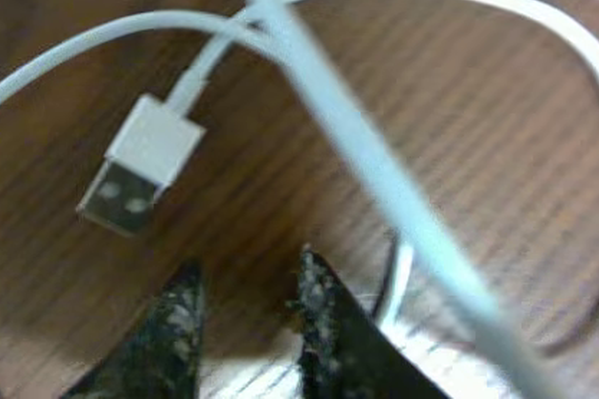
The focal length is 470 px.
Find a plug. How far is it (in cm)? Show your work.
Position in the image: (157, 138)
Endpoints: (103, 226), (174, 111)
Span in pixels = sqrt((174 - 103)^2 + (226 - 111)^2) = 135 px
True span ≈ 2.7 cm
Depth = focal length * true span / span in pixels = 470 * 2.7 / 135 = 9.4 cm
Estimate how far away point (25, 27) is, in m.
0.095
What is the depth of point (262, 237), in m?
0.098
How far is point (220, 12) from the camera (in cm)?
9.4
